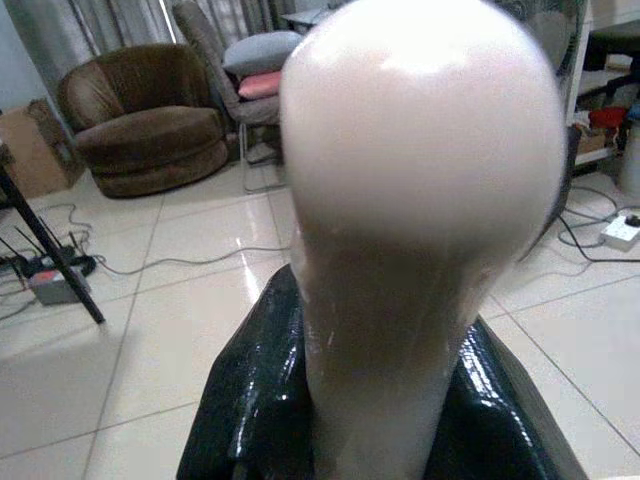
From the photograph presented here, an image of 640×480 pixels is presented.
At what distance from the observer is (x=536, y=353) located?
0.92m

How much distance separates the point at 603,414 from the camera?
0.80 m

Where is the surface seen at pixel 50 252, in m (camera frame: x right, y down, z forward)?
(-0.724, 0.032, 1.072)

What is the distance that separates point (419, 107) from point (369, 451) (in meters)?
0.05

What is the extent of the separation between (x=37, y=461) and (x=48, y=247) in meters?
0.51

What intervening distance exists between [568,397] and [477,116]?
98.3 cm

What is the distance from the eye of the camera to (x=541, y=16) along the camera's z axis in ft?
3.11

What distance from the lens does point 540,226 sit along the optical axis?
0.218ft

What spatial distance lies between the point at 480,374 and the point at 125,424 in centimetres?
107.1

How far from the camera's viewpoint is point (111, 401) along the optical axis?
986 mm

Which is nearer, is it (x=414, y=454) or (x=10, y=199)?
(x=414, y=454)

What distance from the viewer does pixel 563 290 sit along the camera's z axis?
3.474 feet

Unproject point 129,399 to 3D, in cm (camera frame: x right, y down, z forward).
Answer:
(-47.0, 38.6, 98.2)

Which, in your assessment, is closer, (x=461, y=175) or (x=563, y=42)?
(x=461, y=175)

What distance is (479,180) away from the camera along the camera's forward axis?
0.06 meters

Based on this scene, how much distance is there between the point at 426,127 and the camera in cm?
5.6

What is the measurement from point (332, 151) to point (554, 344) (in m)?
1.06

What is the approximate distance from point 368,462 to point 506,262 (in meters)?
0.04

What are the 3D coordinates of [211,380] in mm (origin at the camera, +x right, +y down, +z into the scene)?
(-20, 25, 72)

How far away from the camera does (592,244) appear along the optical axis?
46.49 inches

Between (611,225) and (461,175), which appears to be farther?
(611,225)
